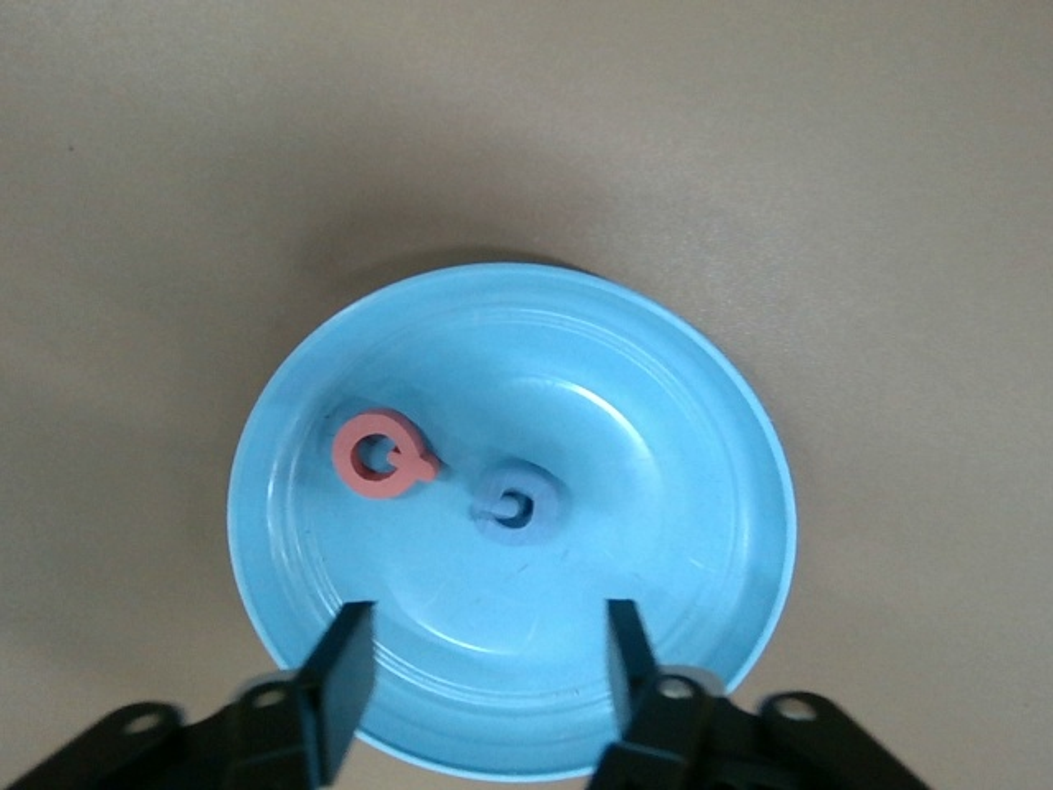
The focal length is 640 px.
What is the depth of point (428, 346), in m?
0.219
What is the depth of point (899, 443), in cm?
23.3
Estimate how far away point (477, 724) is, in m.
0.251
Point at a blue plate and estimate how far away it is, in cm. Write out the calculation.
Position in the image: (550, 385)
Endpoints: (272, 653), (743, 379)
Apparent span = sqrt((743 - 272)^2 + (653 - 379)^2) = 545 px
Real span: about 19.4 cm
Distance = focal length * real span / apparent span = 640 * 19.4 / 545 = 22.8 cm
